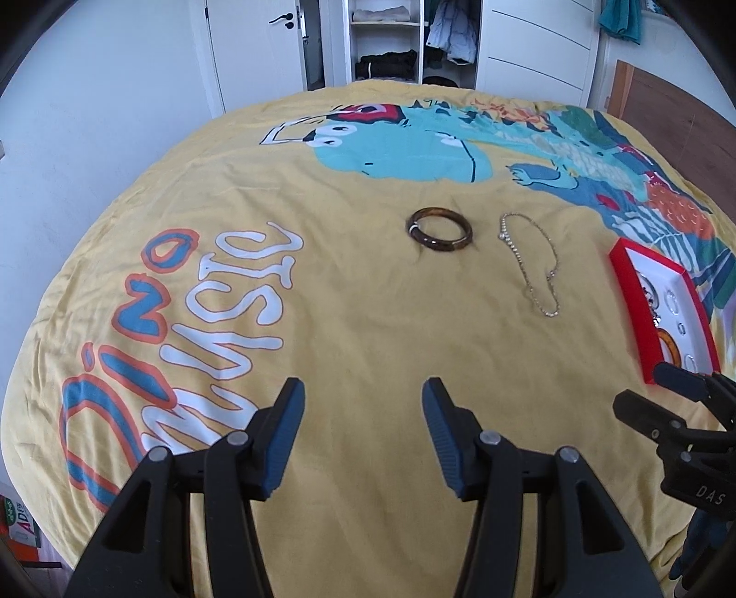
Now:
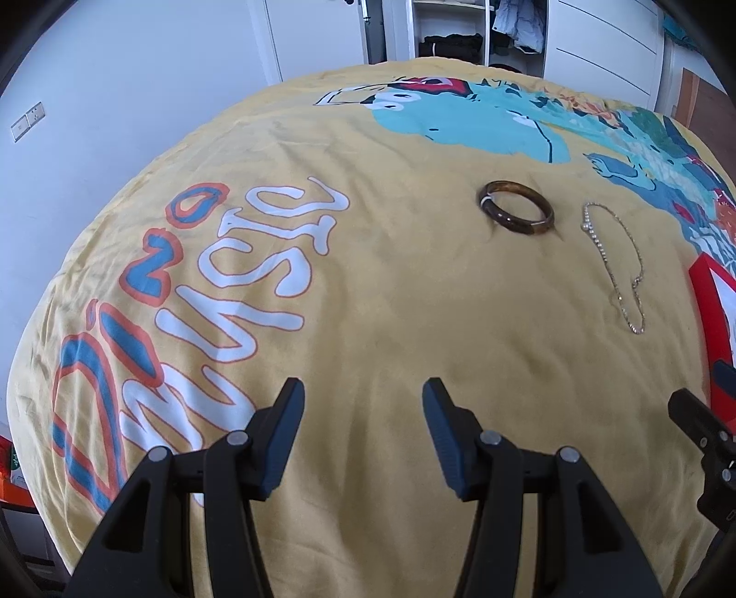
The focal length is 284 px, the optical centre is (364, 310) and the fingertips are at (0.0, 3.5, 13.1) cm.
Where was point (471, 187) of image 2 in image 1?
[400, 217]
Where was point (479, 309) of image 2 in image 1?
[411, 317]
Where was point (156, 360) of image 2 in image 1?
[168, 387]
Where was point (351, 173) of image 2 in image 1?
[301, 214]
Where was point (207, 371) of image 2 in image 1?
[214, 389]
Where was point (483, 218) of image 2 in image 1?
[411, 243]
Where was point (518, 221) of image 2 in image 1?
[441, 242]
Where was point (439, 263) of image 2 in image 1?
[378, 285]
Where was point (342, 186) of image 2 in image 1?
[295, 227]
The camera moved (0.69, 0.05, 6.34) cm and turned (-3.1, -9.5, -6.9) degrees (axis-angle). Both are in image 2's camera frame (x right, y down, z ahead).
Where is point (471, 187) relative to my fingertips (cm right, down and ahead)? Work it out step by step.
Match in image 1: (400, 217)
Lens distortion: too large to triangulate
Estimated depth: about 24.1 cm
Right of the camera: about 10.3 cm
Down from the camera: about -11.9 cm
Offset = (right, down, depth) - fingertips = (10.3, -11.9, 24.1) - (0.0, 3.5, 13.1) = (10.3, -15.4, 11.0) cm
Is that point where the fingertips would close? no
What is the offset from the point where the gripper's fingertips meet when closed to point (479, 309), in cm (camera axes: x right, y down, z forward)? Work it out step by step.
Match in image 1: (411, 317)
Lens distortion: too large to triangulate
Estimated depth: about 17.1 cm
Right of the camera: about 7.3 cm
Down from the camera: about 0.0 cm
Offset = (right, down, depth) - fingertips = (7.3, 0.0, 17.1) - (0.0, 3.5, 13.1) = (7.3, -3.5, 4.0) cm
Is that point where the fingertips would close? no
